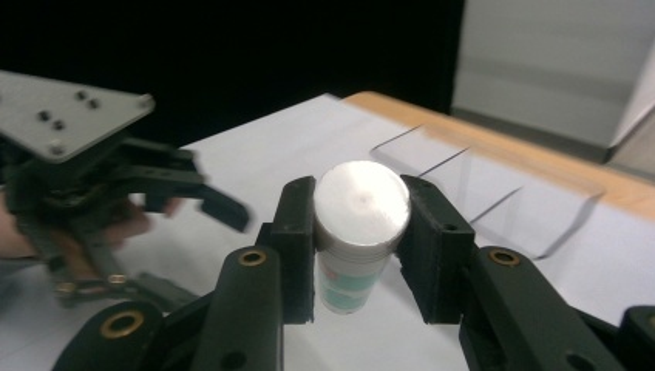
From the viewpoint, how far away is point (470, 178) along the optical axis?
0.25 meters

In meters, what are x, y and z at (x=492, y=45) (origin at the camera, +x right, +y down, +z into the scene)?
(0.841, -0.714, 1.688)

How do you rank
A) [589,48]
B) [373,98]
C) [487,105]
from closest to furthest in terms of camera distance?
[373,98], [589,48], [487,105]

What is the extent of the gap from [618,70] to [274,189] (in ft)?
5.34

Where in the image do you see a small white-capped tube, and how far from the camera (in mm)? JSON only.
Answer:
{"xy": [356, 232], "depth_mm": 87}

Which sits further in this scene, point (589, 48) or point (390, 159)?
point (589, 48)

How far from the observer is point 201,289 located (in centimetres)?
29.7

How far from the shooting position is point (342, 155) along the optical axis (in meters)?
0.46

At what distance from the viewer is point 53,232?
18.1 centimetres

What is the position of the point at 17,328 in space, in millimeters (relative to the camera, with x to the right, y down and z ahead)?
(-254, 117, 276)

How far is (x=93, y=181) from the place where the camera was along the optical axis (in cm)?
19.7

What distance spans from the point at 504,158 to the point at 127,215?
0.27m

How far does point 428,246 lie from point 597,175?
0.39 meters

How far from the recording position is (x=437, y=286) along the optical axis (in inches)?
3.02

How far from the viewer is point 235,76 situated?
3.159 feet

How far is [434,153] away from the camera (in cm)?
26.5

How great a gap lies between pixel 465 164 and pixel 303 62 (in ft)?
3.11

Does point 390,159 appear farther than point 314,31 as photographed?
No
